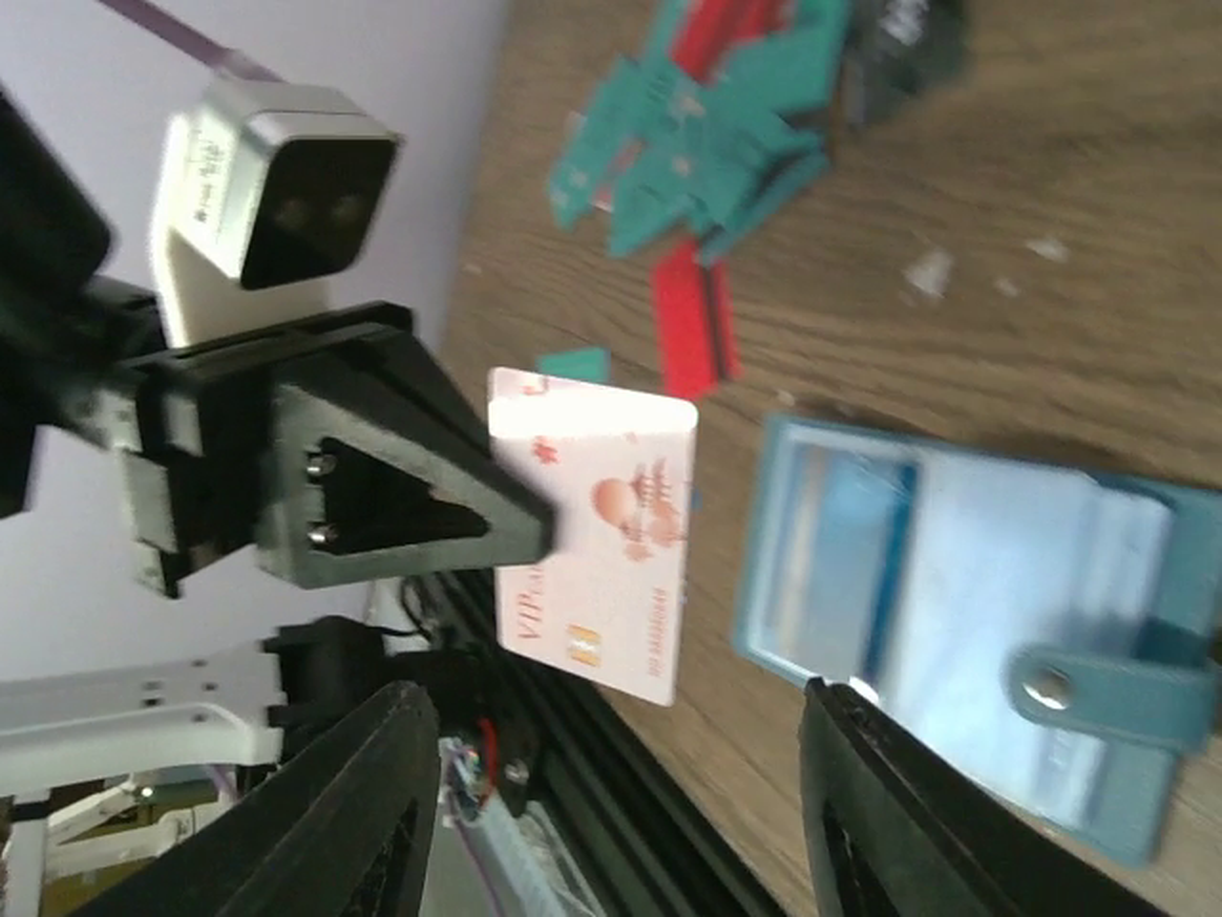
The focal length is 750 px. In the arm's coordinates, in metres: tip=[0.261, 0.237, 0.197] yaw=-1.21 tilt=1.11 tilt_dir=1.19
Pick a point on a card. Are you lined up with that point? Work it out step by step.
Card: pixel (596, 610)
Spot straight below the gripper: (1165, 676)
Gap right in the image ~ -0.084 m
Gap up in the image ~ 0.015 m
Image right, in the arm's axes = (cos(yaw), sin(yaw)) = (cos(-1.21), sin(-1.21)) = (0.353, -0.936)
Image up, in the arm's axes = (-sin(yaw), cos(yaw)) = (0.936, 0.353)
Move = gap right * image right + gap up * image up = -0.084 * (0.353, -0.936) + 0.015 * (0.936, 0.353) = (-0.016, 0.084) m
Goal = tip + move = (0.261, 0.237) + (-0.016, 0.084) = (0.245, 0.321) m
Distance to move = sqrt((-0.016)**2 + 0.084**2) = 0.086 m
Lined up (within 0.02 m)? 0.086 >= 0.02, so no
